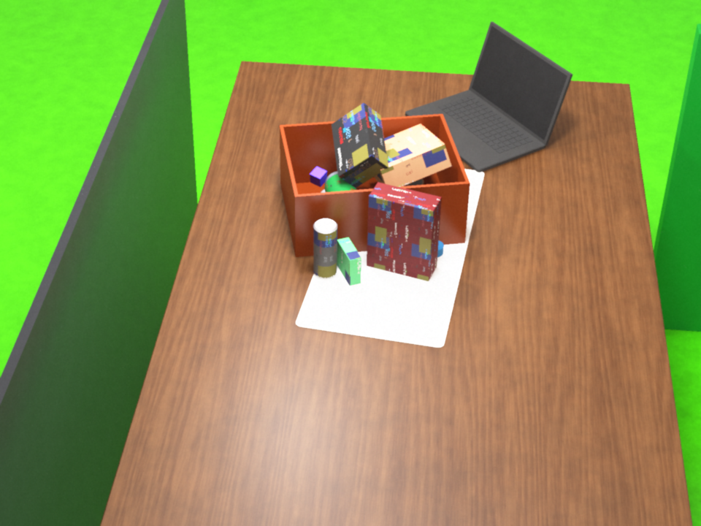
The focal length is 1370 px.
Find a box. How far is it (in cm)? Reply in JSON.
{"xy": [349, 261], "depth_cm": 302.6}
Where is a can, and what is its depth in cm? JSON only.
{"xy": [325, 248], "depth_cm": 302.9}
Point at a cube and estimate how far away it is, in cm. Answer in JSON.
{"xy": [318, 176], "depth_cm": 320.2}
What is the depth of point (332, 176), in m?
3.200
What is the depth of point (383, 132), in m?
3.325
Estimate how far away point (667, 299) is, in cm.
420.7
